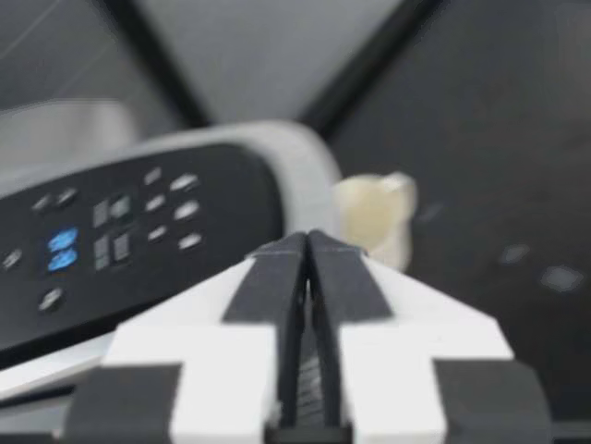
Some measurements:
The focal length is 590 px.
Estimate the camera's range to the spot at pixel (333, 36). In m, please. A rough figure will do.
0.60m
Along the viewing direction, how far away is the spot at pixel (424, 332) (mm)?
68mm
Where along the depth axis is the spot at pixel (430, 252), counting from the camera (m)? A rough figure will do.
0.54m
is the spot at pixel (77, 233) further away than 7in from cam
Yes
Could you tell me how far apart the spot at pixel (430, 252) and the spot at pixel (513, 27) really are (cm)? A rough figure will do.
27cm
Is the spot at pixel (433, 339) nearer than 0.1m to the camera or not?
Yes
